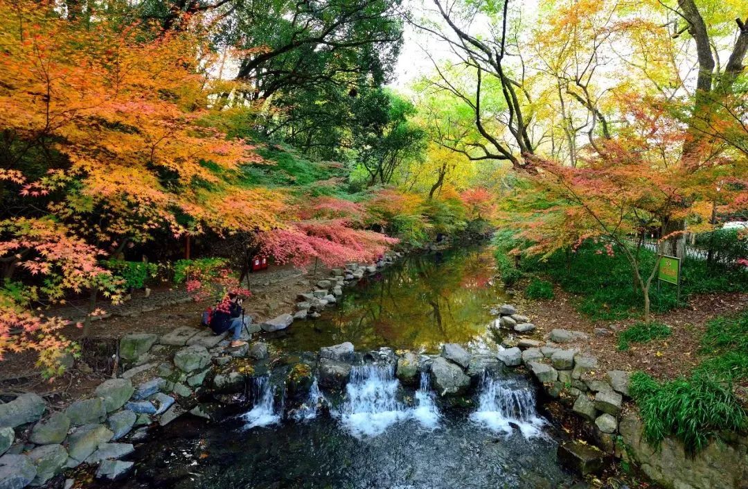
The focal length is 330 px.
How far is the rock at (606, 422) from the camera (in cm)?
463.7
